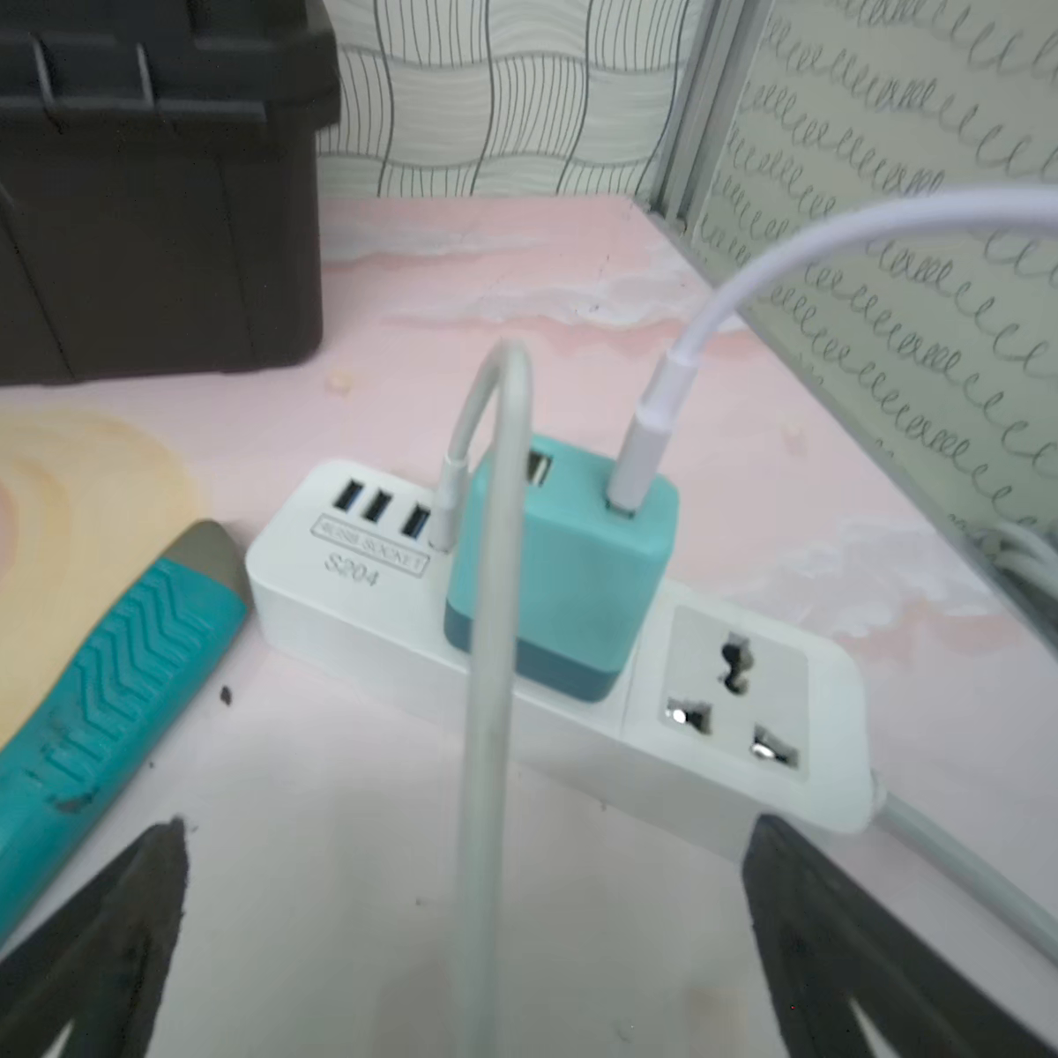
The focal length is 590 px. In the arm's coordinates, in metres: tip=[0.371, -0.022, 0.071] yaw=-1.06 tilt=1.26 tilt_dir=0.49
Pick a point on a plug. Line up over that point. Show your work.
Plug: pixel (598, 553)
Where the gripper would land: (443, 945)
Error right in the picture: about 0.023 m
Error up in the picture: about 0.042 m
Picture right, in the arm's axes = (cos(yaw), sin(yaw)) = (cos(-1.06), sin(-1.06)) = (0.489, -0.872)
Picture up, in the arm's axes = (-sin(yaw), cos(yaw)) = (0.872, 0.489)
Move = error right * picture right + error up * picture up = 0.023 * (0.489, -0.872) + 0.042 * (0.872, 0.489) = (0.048, 0.000) m
Goal = tip + move = (0.371, -0.022) + (0.048, 0.000) = (0.419, -0.022) m
Distance to move = sqrt(0.048^2 + 0.000^2) = 0.048 m
Already lined up (within 0.02 m)? 0.048 >= 0.02, so no
